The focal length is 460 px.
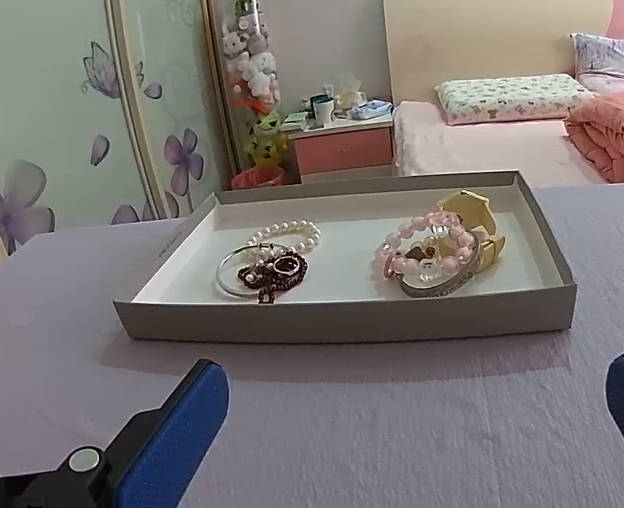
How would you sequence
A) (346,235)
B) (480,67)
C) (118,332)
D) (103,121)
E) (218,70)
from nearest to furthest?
(118,332), (346,235), (103,121), (480,67), (218,70)

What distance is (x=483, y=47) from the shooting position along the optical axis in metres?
1.896

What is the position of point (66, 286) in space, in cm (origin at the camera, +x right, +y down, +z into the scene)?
(-26.9, 3.8, 44.2)

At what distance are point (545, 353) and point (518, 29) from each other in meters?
2.110

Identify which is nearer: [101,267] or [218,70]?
[101,267]

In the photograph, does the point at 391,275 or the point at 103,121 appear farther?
the point at 103,121

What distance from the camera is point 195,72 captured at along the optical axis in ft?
6.489

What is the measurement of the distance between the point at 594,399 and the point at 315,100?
2.065m

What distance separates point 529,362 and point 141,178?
157.7 cm

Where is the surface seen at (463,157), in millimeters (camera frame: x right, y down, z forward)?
(483, -312, 1386)

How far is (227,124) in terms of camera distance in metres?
2.338

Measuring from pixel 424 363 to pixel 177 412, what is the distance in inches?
7.68

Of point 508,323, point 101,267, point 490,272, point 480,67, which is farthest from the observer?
point 480,67

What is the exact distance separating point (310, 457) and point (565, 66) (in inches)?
89.51

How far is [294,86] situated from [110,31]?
108.1 centimetres

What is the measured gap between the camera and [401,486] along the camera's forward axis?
0.192 metres

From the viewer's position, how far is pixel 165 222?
1.771ft

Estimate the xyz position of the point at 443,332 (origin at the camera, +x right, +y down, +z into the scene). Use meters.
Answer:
(0.079, 0.049, 0.267)

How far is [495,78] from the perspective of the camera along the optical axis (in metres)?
1.947

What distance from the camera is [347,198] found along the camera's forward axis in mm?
457

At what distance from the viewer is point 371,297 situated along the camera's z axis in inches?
12.89

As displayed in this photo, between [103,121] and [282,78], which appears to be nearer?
[103,121]

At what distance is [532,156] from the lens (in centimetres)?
130.5
